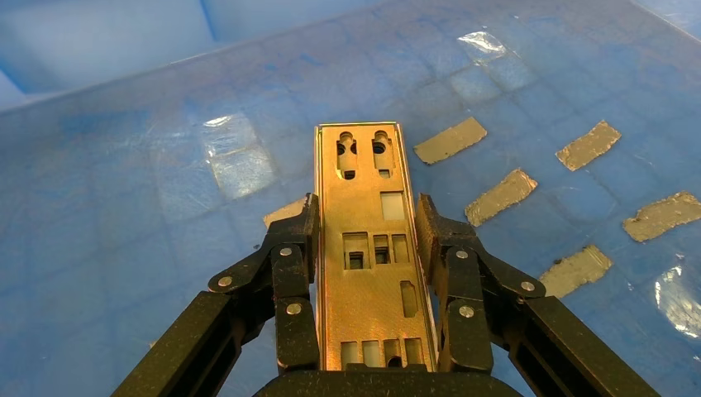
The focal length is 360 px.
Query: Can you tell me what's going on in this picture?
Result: A black two-fingered gripper is holding a gold-coloured metal piece with cutouts above a blue surface dotted with strips of tape.
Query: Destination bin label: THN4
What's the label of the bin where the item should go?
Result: The destination bin's label is THN4.
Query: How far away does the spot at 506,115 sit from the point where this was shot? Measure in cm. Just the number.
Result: 24.8
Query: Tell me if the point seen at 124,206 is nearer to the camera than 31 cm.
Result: Yep
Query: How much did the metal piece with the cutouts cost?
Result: The photo can't tell us what the metal piece cost.
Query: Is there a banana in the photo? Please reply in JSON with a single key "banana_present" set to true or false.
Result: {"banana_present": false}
